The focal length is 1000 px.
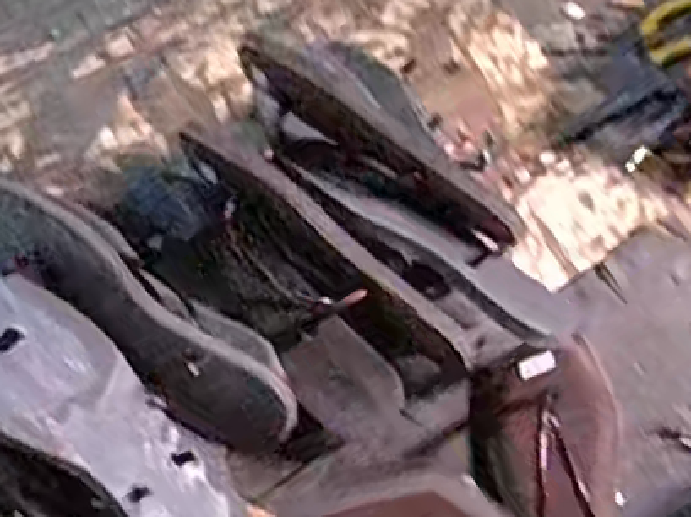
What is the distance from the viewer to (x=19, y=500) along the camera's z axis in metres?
0.596

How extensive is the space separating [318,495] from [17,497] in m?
0.200

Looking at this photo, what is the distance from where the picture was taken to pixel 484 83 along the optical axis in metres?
0.872

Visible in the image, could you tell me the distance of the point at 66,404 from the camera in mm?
572

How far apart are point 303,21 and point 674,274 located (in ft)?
1.421

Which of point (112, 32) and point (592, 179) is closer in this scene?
point (592, 179)

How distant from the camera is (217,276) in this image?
0.666 meters

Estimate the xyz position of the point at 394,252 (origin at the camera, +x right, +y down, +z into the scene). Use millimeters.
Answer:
(32, -4, 650)

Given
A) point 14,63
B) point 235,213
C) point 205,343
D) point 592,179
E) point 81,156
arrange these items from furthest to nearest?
1. point 14,63
2. point 81,156
3. point 592,179
4. point 235,213
5. point 205,343

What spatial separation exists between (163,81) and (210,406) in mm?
422

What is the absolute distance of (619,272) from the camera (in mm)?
727

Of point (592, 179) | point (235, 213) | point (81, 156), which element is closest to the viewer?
point (235, 213)

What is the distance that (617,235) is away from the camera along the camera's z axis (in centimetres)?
75.9

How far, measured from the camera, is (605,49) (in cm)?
87.0

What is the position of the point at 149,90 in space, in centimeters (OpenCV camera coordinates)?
(-17.8, -15.2, 92.6)

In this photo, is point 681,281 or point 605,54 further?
point 605,54

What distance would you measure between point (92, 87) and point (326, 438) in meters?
0.438

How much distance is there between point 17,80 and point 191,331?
46.8 centimetres

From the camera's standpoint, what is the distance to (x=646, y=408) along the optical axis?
2.189 feet

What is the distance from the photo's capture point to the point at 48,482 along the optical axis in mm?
596

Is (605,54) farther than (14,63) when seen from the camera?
No

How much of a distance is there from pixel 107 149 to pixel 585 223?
415 mm

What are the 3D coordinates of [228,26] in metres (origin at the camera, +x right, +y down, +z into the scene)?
(-0.109, -0.217, 0.957)
